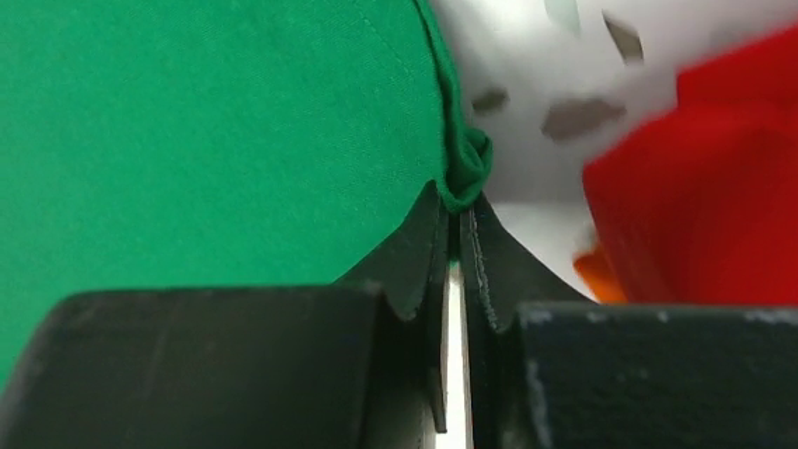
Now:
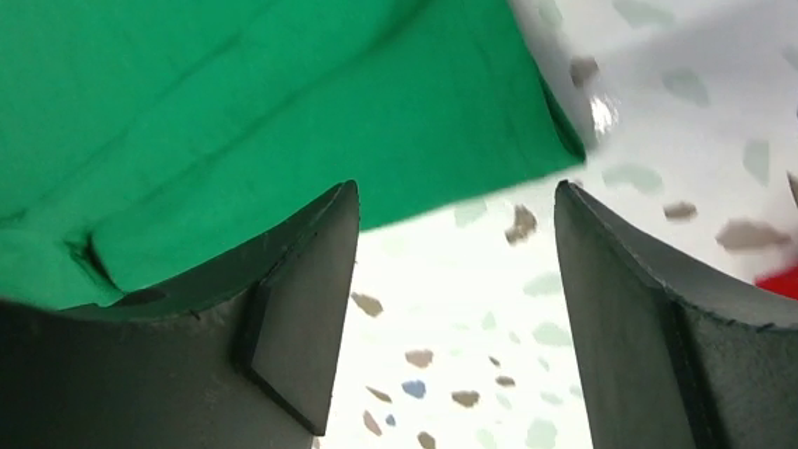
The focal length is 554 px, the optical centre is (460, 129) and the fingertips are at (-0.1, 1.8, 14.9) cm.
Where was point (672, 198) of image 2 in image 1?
[476, 83]
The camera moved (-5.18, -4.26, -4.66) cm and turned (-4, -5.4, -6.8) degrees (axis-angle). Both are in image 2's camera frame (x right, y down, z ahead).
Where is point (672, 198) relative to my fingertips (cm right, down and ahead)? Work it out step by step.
Same point in image 1: (476, 83)
Lens distortion: small
With the camera's turn undone = (476, 83) rotated by (4, 5.4, 6.8) degrees = (537, 49)
Shift in y = 49 - 198 = -149 px
Pixels from centre = 49 - 129 = -80 px
Depth = (focal length × move down - pixels from centre × move ahead) / shift = (554 × (-4.26) - (-80) × (-4.66)) / (-149) = (-2360.04 - 372.8) / (-149) = -2732.84 / (-149) = 18.3 cm
Right of the camera = (x - centre x) × depth / focal length = (672 - 460) × 18.3 / 554 = 7.0 cm
Down from the camera = (y - centre y) × depth / focal length = (198 - 129) × 18.3 / 554 = 2.3 cm
Offset = (right, down, depth) - fingertips = (7.0, 2.3, 18.3) - (-0.1, 1.8, 14.9) = (7.1, 0.5, 3.4) cm
Is that point where the fingertips would close? no
